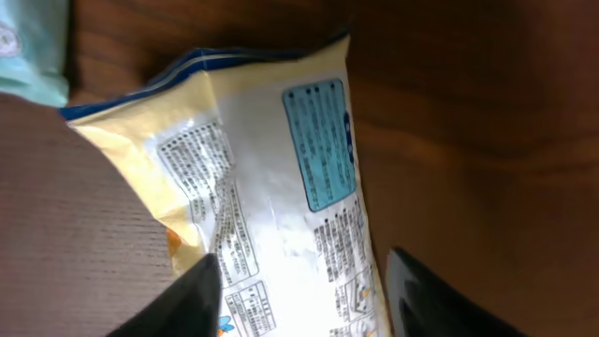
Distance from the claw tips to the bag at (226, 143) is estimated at 6.6 cm.
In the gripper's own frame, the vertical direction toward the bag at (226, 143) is up.
